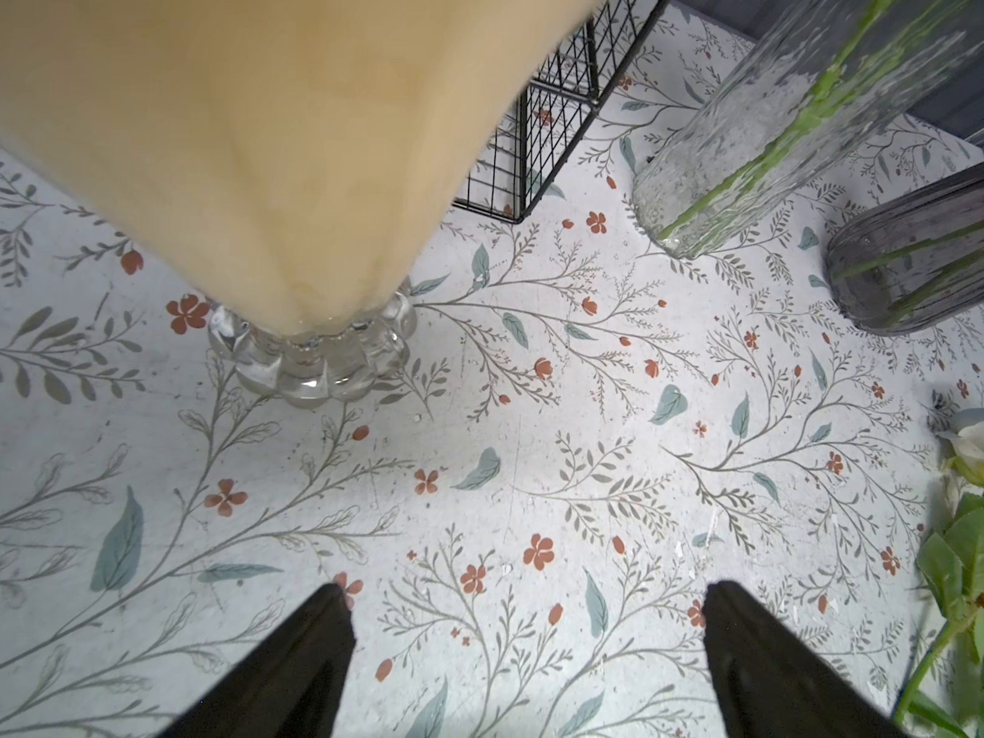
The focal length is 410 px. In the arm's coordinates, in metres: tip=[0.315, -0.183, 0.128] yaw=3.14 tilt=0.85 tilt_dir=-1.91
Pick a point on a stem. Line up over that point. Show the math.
Stem: at (952, 628)
Going straight down, the gripper lands at: (438, 558)
Error right in the image ≈ 0.350 m
Error up in the image ≈ -0.051 m
Image right, in the arm's axes = (cos(yaw), sin(yaw)) = (cos(3.14), sin(3.14)) = (-1.000, 0.002)
Image up, in the arm's axes = (-sin(yaw), cos(yaw)) = (-0.002, -1.000)
Move = error right × image right + error up × image up = 0.350 × (-1.000, 0.002) + (-0.051) × (-0.002, -1.000) = (-0.350, 0.052) m
New position = tip + move = (0.315, -0.183) + (-0.350, 0.052) = (-0.035, -0.131) m
Distance to move = √((-0.350)² + 0.052²) = 0.354 m
Lined up to begin with (within 0.02 m)? 0.354 ≥ 0.02, so no
